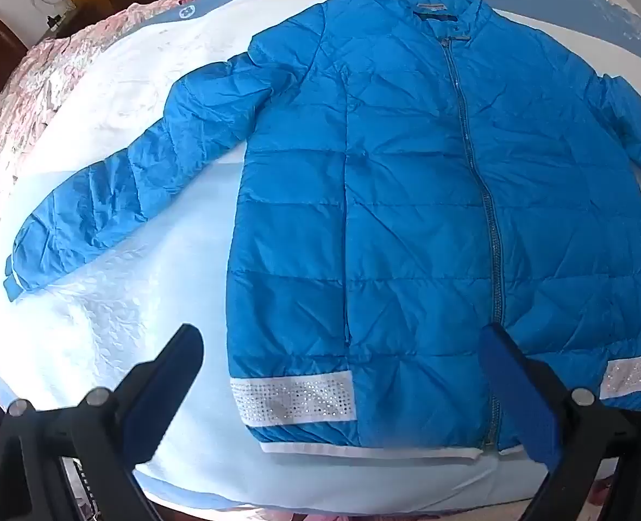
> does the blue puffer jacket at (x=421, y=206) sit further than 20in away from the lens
No
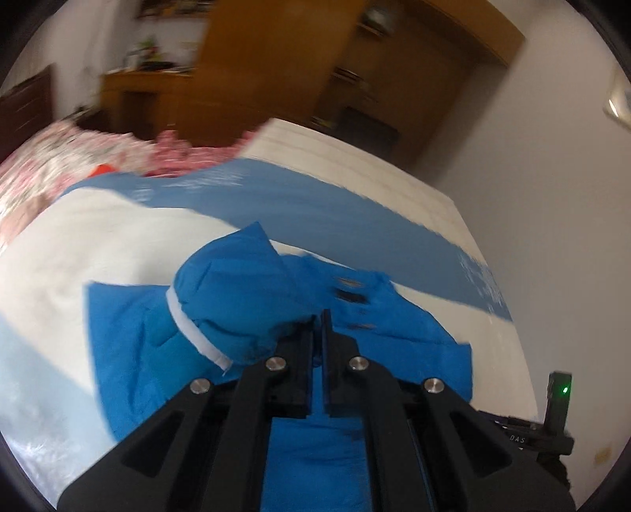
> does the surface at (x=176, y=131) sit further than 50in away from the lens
Yes
